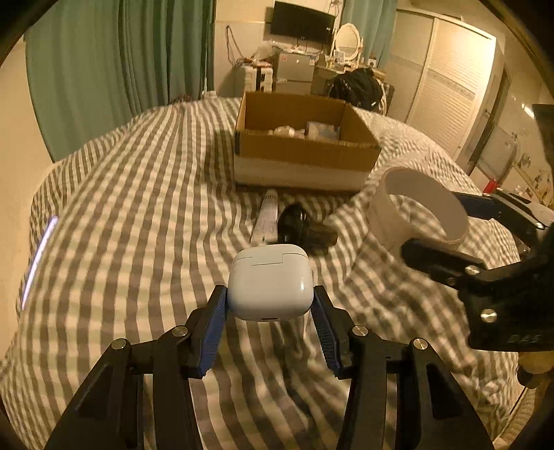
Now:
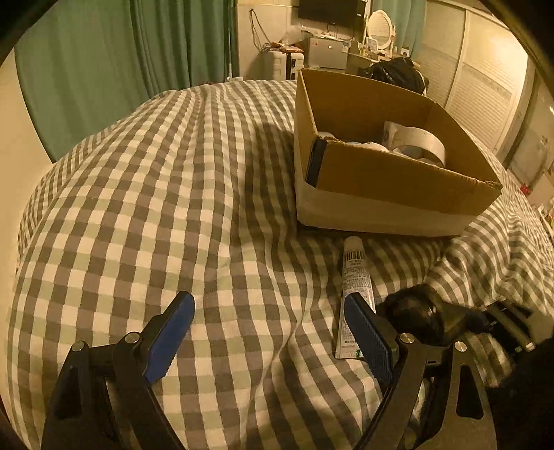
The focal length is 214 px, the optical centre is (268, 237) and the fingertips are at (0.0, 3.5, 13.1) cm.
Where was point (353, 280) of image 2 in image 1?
[266, 208]
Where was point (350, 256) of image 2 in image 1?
[266, 197]
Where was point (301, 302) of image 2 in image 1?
[231, 215]
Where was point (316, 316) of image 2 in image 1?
[243, 227]
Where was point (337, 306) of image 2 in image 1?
[255, 222]
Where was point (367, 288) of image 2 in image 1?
[273, 212]
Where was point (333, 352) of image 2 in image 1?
[249, 241]
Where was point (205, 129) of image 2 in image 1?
[182, 133]
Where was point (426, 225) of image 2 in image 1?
[324, 180]
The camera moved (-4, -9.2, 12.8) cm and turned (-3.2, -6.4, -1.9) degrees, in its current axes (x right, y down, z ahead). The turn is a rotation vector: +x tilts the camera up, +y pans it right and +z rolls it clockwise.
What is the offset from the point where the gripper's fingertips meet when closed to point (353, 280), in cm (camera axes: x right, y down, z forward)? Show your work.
Same point in image 1: (266, 208)
Lens distortion: small
With the camera's turn undone = (266, 208) rotated by (3.2, 6.4, 1.9) degrees = (291, 196)
Shift in y = 196 - 280 = -84 px
Pixels from centre = 196 - 237 = -41 px
Depth = (focal length * move down - pixels from centre * move ahead) / shift = (214 * (-9.2) - (-41) * 12.8) / (-84) = (-1968.8 - (-524.8)) / (-84) = -1444 / (-84) = 17.2 cm
Right of the camera ≈ 7.3 cm
Down from the camera ≈ 3.7 cm
From the fingertips = (right, down, depth) - fingertips = (7.3, 3.7, 17.2) - (0.0, 3.5, 13.1) = (7.3, 0.2, 4.1) cm
If I closed now, would that point be between the fingertips? no
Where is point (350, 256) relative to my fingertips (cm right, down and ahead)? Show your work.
Same point in image 1: (266, 197)
Lens distortion: small
With the camera's turn undone = (266, 197) rotated by (3.2, 6.4, 1.9) degrees = (292, 185)
Shift in y = 185 - 256 = -71 px
Pixels from centre = 185 - 237 = -52 px
Depth = (focal length * move down - pixels from centre * move ahead) / shift = (214 * (-9.2) - (-52) * 12.8) / (-71) = (-1968.8 - (-665.6)) / (-71) = -1303.2 / (-71) = 18.4 cm
Right of the camera ≈ 7.5 cm
Down from the camera ≈ 1.8 cm
From the fingertips = (right, down, depth) - fingertips = (7.5, 1.8, 18.4) - (0.0, 3.5, 13.1) = (7.5, -1.7, 5.3) cm
If I closed now, would that point be between the fingertips? no
